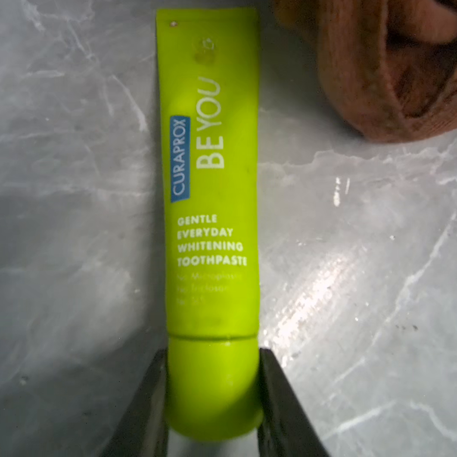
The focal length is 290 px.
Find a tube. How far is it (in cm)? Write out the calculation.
Position in the image: (208, 190)
Opposite edges: (164, 225), (257, 224)
Span in pixels = sqrt((257 - 164)**2 + (225 - 224)**2) = 93 px
Real span ~ 3.1 cm
Distance from the camera = focal length * real span / span in pixels = 290 * 3.1 / 93 = 9.7 cm
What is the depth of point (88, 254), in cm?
10.6
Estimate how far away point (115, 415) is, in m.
0.097
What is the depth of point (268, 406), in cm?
8.0
